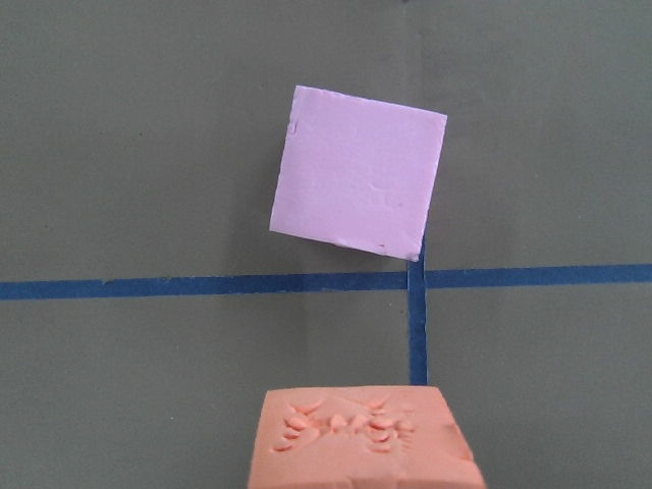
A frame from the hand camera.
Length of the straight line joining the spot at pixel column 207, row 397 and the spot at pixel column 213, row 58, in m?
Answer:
0.179 m
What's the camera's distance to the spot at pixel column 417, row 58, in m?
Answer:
0.246 m
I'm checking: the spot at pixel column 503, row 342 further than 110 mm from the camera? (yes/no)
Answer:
yes
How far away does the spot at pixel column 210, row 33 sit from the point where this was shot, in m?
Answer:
0.245 m
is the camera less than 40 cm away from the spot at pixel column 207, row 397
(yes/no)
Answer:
yes
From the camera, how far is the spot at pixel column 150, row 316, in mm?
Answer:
252 mm
